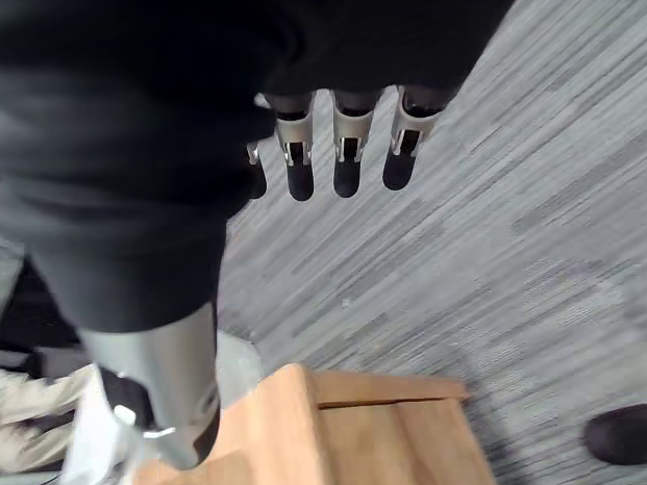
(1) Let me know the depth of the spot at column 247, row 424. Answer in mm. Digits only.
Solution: 299
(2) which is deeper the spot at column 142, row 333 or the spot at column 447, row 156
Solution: spot at column 447, row 156
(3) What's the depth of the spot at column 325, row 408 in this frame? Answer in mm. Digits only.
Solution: 302
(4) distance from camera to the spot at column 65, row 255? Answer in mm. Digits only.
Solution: 61
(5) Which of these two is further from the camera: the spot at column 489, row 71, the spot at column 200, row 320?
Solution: spot at column 489, row 71
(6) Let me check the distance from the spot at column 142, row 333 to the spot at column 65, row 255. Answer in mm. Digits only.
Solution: 23
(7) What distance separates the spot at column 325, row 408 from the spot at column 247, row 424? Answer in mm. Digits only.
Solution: 75
